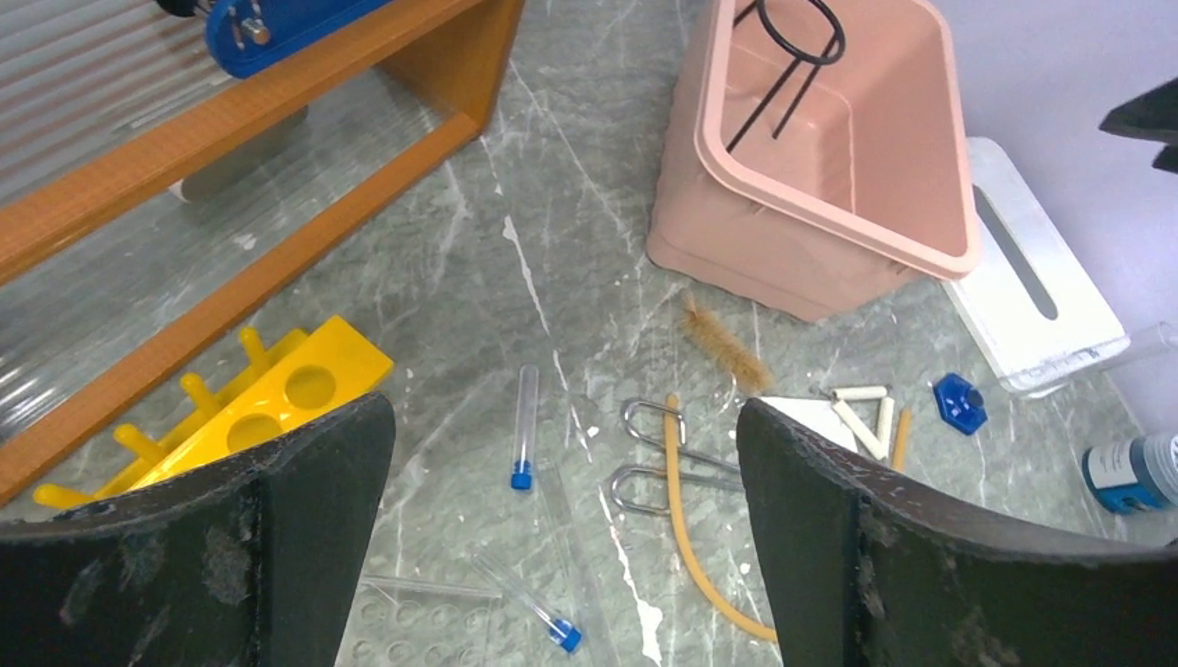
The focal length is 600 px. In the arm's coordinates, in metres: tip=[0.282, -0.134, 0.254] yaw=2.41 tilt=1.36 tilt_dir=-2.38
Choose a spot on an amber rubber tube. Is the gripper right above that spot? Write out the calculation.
Amber rubber tube: at (746, 624)
Going straight down, the gripper lands at: (440, 537)
Error right in the picture ≈ 0.203 m
Error up in the picture ≈ -0.046 m
Picture right, in the arm's axes = (cos(yaw), sin(yaw)) = (cos(2.41), sin(2.41)) = (-0.744, 0.668)
Picture up, in the arm's axes = (-sin(yaw), cos(yaw)) = (-0.668, -0.744)
Move = error right * picture right + error up * picture up = 0.203 * (-0.744, 0.668) + (-0.046) * (-0.668, -0.744) = (-0.120, 0.170) m
Goal = tip + move = (0.282, -0.134) + (-0.120, 0.170) = (0.162, 0.036) m
Distance to move = sqrt((-0.120)^2 + 0.170^2) = 0.208 m
Lined up (within 0.02 m)? 0.208 >= 0.02, so no
